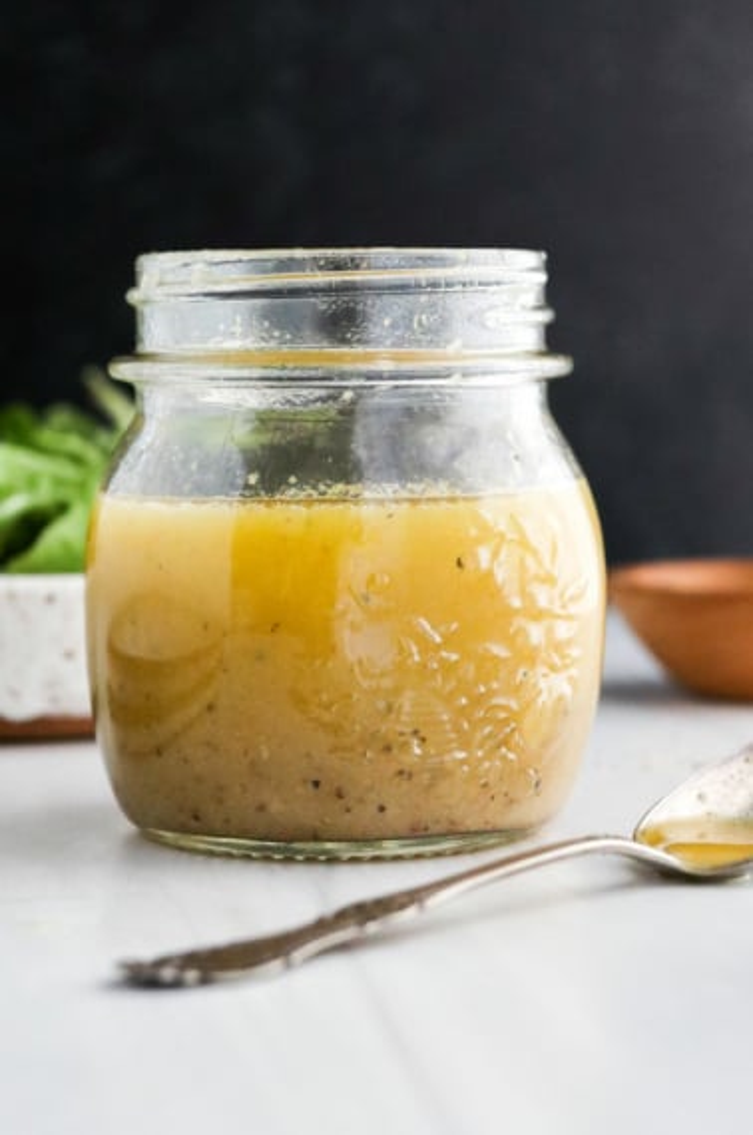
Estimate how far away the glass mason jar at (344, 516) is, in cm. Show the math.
Endpoints: (344, 248), (344, 861)
Actual size ~ 9.8 cm
Size in pixels = 861 - 248 = 613 px
Focal length ~ 3320 px
Distance from the camera = focal length * actual size / size in pixels = 3320 * 9.8 / 613 = 53.1 cm
